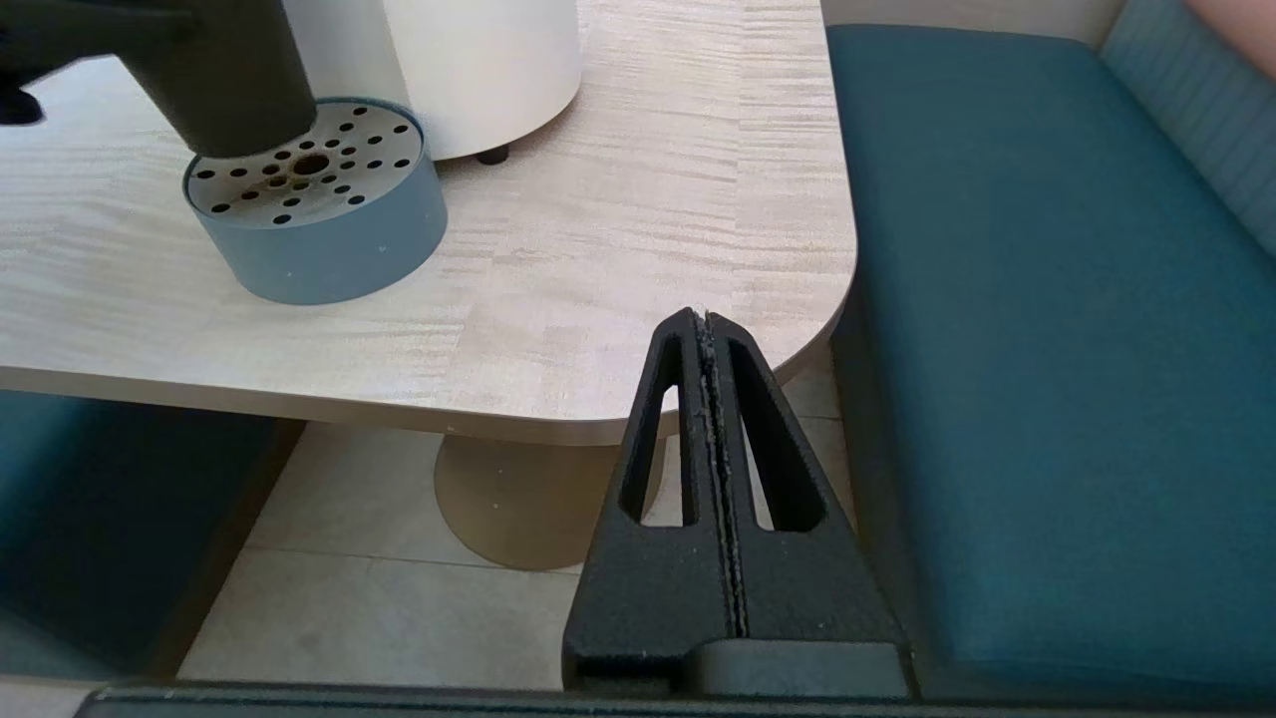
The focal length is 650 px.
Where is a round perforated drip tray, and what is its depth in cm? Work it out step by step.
Location: (303, 182)
Edges: (208, 216), (411, 123)
Apparent size = √((411 - 208)² + (216 - 123)²) = 223 px
Physical size ≈ 11.2 cm
Distance = focal length × physical size / apparent size = 650 × 11.2 / 223 = 32.6 cm
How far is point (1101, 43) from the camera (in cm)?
119.3
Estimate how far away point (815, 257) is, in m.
0.338
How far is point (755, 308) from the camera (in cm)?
31.7
